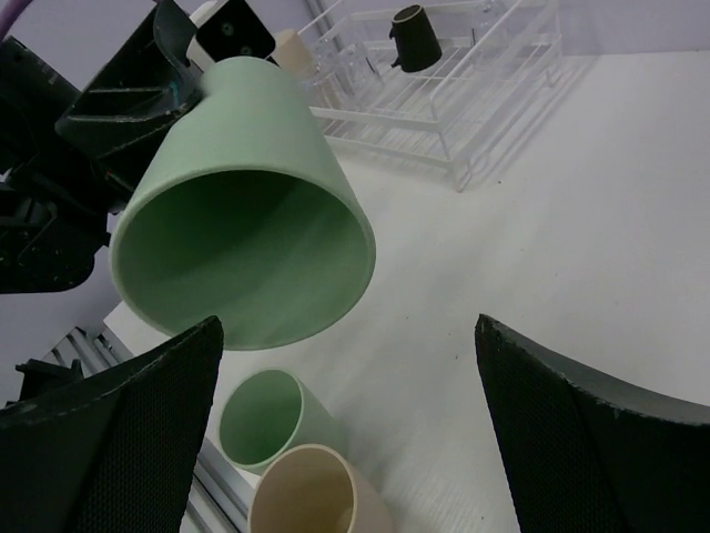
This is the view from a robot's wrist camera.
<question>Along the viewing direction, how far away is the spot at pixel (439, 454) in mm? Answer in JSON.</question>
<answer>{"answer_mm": 358}</answer>
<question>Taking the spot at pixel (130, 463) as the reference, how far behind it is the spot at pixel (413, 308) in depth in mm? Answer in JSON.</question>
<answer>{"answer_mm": 375}</answer>
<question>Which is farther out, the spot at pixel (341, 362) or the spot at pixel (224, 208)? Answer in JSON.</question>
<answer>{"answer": "spot at pixel (341, 362)"}</answer>
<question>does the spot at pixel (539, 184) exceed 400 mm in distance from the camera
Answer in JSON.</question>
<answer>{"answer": true}</answer>
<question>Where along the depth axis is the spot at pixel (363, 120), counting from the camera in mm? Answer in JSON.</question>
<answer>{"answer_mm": 560}</answer>
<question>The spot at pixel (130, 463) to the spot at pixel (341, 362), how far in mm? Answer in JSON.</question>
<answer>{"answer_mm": 375}</answer>
